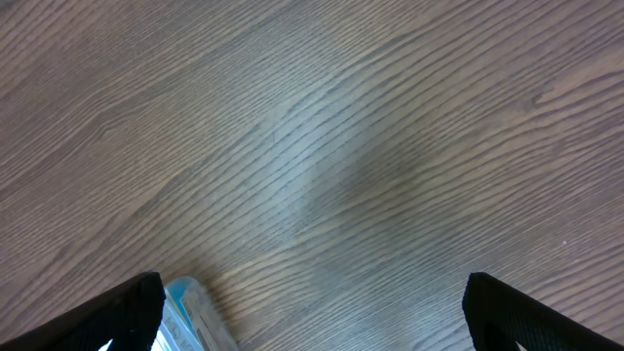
Query: Estimate the camera's range to the surface at (57,188).
Result: 35.6 cm
Query: Can you estimate how far the surface at (413,215) is from the surface at (363,175)?
Result: 6.6 cm
Query: The surface at (362,46) — depth?
Result: 31.3 cm
Query: What is the true 3D distance from the surface at (57,188) to the surface at (565,282)?
Result: 55.3 cm
Query: Depth of the surface at (441,266) from the viewer?
Result: 32.4 cm
Query: Tell me how far it is between the surface at (362,46) and the surface at (19,174).
Result: 40.8 cm
